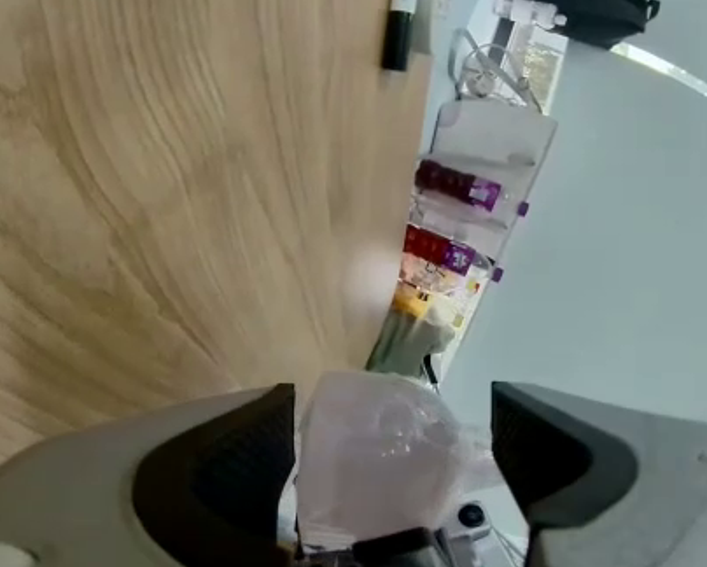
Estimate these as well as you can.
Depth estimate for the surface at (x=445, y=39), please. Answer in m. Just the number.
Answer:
0.363
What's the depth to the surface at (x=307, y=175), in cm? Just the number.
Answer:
14.4
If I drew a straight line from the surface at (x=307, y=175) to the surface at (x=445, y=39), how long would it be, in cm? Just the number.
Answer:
49.9
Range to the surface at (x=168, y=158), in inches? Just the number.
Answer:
3.0
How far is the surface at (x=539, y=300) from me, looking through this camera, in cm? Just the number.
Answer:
61.2
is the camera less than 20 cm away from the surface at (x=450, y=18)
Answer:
no
